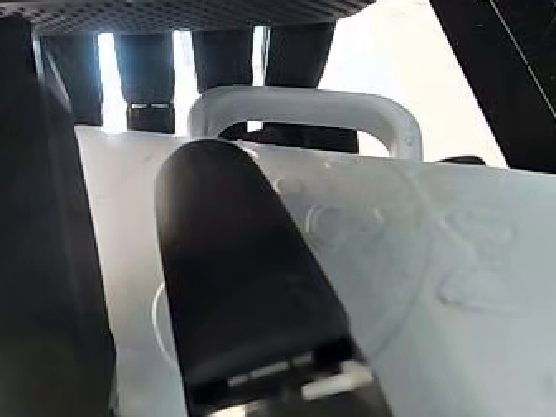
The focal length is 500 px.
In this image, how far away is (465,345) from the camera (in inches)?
3.19

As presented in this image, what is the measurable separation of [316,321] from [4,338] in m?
0.034

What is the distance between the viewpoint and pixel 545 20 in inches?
15.69

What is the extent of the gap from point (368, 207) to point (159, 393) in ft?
0.149

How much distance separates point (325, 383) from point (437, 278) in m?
0.034

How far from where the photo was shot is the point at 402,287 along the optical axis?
0.084 metres

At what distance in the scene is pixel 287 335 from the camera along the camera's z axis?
58 mm

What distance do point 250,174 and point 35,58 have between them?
1.31 inches

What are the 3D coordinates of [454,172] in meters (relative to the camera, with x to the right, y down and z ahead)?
(0.030, -0.006, 0.092)

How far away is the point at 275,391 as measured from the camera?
5.6 cm

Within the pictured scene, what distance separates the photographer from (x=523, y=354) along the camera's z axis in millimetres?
82

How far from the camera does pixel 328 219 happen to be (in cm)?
8.8

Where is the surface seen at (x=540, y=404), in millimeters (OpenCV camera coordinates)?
(36, 27, 79)

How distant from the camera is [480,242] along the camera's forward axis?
0.088m

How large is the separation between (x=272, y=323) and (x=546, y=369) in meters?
0.045

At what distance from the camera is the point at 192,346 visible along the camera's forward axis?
6.1cm

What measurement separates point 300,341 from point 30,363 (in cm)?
3.0

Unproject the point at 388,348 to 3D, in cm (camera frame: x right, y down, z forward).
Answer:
(1.6, 2.1, 8.0)
